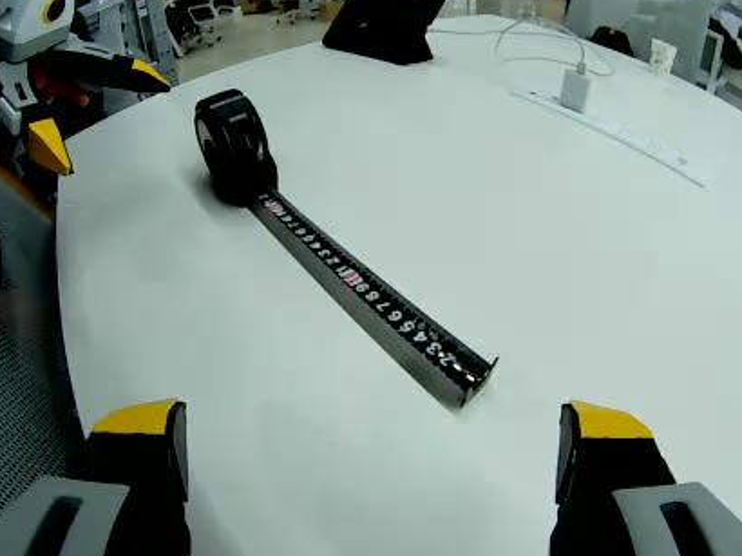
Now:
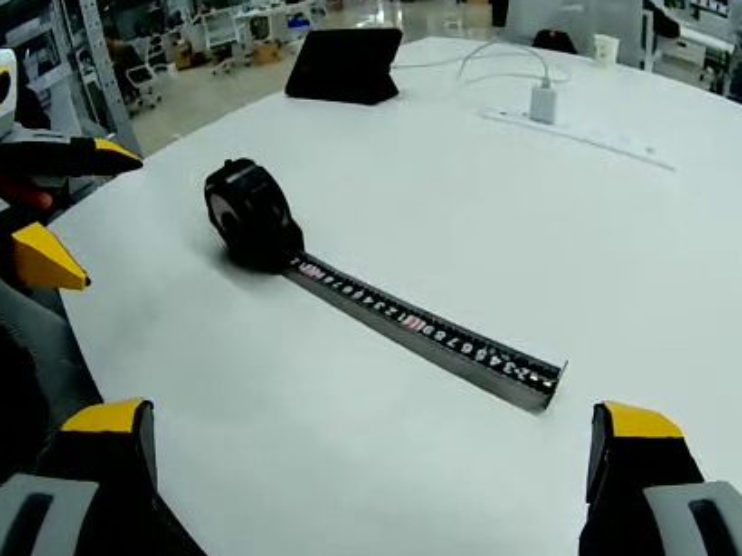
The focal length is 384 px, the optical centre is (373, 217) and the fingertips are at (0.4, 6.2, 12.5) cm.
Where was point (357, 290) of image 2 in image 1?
[309, 234]
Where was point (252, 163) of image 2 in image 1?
[239, 94]
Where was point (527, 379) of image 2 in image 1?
[449, 367]
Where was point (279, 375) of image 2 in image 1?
[212, 301]
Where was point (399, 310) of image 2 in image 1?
[341, 261]
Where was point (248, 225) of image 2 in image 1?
[224, 153]
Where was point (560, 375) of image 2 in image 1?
[488, 372]
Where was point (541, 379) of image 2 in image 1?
[465, 371]
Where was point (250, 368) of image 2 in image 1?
[189, 288]
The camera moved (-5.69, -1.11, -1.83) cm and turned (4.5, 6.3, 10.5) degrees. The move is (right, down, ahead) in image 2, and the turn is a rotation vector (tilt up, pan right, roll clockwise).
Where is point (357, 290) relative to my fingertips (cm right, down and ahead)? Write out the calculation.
Match in image 1: (309, 234)
Lens distortion: small
Corrected for the turn = (309, 234) rotated by (-4.5, -6.3, -10.5) degrees = (271, 281)
Parallax in x = 271 - 357 = -86 px
Pixels from centre = 271 - 373 = -102 px
Depth = (focal length * move right - pixels from centre * move ahead) / parallax = (384 * (-5.69) - (-102) * (-1.83)) / (-86) = (-2184.96 - 186.66) / (-86) = -2371.62 / (-86) = 27.6 cm
Right of the camera = (x - centre x) * depth / focal length = (357 - 373) * 27.6 / 384 = -1.2 cm
Down from the camera = (y - centre y) * depth / focal length = (290 - 217) * 27.6 / 384 = 5.2 cm
Offset = (right, down, depth) - fingertips = (-1.2, 5.2, 27.6) - (0.4, 6.2, 12.5) = (-1.6, -1.0, 15.1) cm
Between the fingers? no
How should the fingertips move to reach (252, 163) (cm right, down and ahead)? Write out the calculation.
Match in image 1: (239, 94)
Lens distortion: too large to triangulate
Depth ≈ 30.1 cm
Right of the camera ≈ -9.9 cm
Down from the camera ≈ -4.4 cm
Offset = (right, down, depth) - fingertips = (-9.9, -4.4, 30.1) - (0.4, 6.2, 12.5) = (-10.3, -10.6, 17.6) cm
Between the fingers? no
